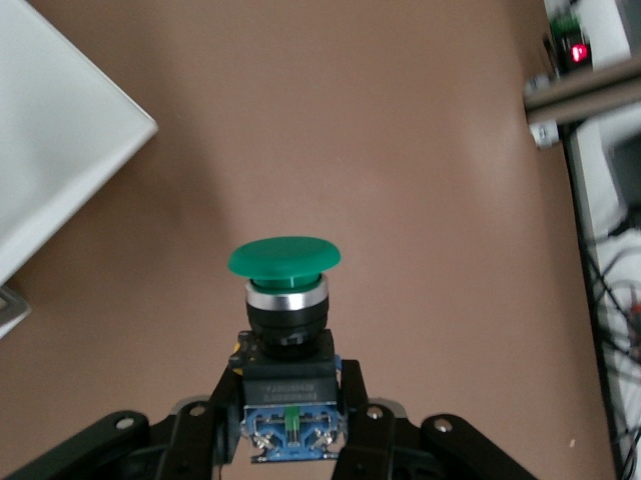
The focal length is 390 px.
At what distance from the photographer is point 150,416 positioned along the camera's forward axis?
404 millimetres

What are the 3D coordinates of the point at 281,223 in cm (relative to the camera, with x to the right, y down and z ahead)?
(-4.3, -1.9, 40.8)

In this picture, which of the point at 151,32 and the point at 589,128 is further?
the point at 589,128

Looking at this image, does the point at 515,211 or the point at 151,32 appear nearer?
the point at 151,32

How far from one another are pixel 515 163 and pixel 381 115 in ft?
0.570

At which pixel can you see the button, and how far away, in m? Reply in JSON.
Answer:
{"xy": [283, 258], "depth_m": 0.130}

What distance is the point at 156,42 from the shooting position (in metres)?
0.366

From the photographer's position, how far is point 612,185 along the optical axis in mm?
474

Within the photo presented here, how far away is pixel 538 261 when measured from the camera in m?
0.474

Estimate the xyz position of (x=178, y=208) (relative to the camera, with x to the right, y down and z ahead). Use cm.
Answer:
(-14.4, -3.3, 38.7)

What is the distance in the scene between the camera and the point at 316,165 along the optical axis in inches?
16.11

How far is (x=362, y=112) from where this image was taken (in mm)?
412

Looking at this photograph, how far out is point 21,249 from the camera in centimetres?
29.2

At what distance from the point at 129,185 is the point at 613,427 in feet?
2.233

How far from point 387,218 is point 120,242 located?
0.276m

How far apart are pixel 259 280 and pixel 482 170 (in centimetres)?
38.8

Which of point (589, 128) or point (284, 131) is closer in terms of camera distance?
point (284, 131)

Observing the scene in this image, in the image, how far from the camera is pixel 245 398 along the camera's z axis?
132 millimetres
